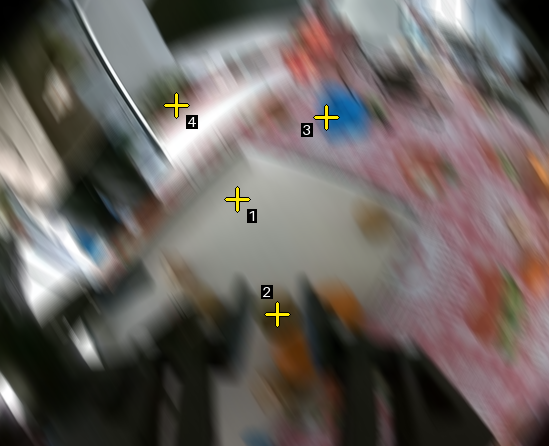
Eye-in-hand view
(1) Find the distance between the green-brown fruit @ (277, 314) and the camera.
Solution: ~11.8 cm
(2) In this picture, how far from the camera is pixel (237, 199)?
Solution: ~22.9 cm
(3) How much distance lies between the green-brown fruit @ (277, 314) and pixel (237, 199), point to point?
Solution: ~14.7 cm
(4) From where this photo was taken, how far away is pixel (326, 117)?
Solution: ~26.4 cm
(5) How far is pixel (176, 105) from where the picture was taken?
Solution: ~122.9 cm
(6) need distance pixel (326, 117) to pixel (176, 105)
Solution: ~149.4 cm
